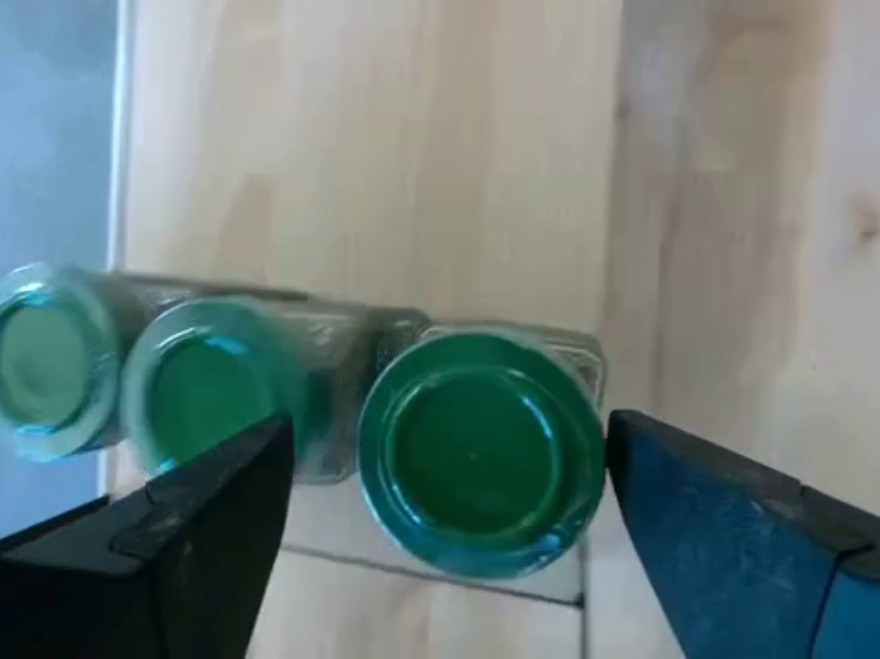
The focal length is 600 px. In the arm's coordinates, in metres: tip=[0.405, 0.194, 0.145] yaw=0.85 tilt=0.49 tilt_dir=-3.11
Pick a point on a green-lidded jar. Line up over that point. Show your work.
Green-lidded jar: at (479, 420)
Spot straight below the gripper: (454, 436)
Gap right in the picture ≈ 0.006 m
Gap up in the picture ≈ 0.004 m
Picture right, in the arm's axes = (cos(yaw), sin(yaw)) = (cos(0.85), sin(0.85)) = (0.660, 0.751)
Picture up, in the arm's axes = (-sin(yaw), cos(yaw)) = (-0.751, 0.660)
Move = gap right × picture right + gap up × picture up = 0.006 × (0.660, 0.751) + 0.004 × (-0.751, 0.660) = (0.001, 0.007) m
Target = tip + move = (0.405, 0.194) + (0.001, 0.007) = (0.406, 0.201) m
Length of the move = √(0.001² + 0.007²) = 0.007 m
Lined up before moving (within 0.02 m)? 0.007 < 0.02, so yes
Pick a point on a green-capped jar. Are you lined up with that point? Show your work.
Green-capped jar: at (242, 358)
Spot straight below the gripper: (454, 436)
Gap right in the picture ≈ -0.040 m
Gap up in the picture ≈ 0.014 m
Picture right, in the arm's axes = (cos(yaw), sin(yaw)) = (cos(0.85), sin(0.85)) = (0.660, 0.751)
Picture up, in the arm's axes = (-sin(yaw), cos(yaw)) = (-0.751, 0.660)
Move = gap right × picture right + gap up × picture up = -0.040 × (0.660, 0.751) + 0.014 × (-0.751, 0.660) = (-0.037, -0.021) m
Target = tip + move = (0.405, 0.194) + (-0.037, -0.021) = (0.368, 0.173) m
Length of the move = √((-0.037)² + (-0.021)²) = 0.043 m
Lined up (within 0.02 m)? 0.043 ≥ 0.02, so no
